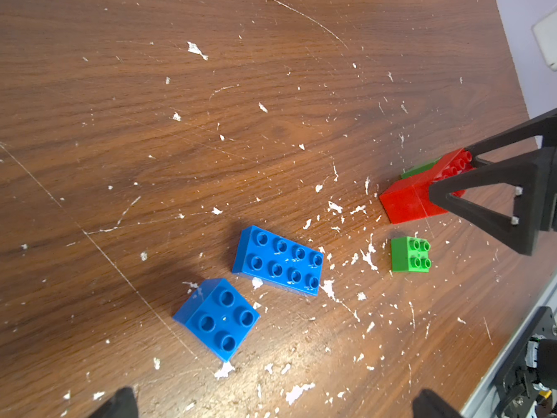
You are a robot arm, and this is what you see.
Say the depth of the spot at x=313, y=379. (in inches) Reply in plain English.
Looking through the camera, the spot at x=313, y=379 is about 8.6 inches away.
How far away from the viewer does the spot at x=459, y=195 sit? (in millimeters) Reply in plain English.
In camera coordinates, the spot at x=459, y=195 has a depth of 257 millimeters.
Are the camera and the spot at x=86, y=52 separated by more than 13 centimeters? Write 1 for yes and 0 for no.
1
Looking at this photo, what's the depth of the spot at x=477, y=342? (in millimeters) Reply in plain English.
The z-distance from the camera to the spot at x=477, y=342 is 351 millimeters.
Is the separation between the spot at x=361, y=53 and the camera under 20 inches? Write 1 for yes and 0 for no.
1
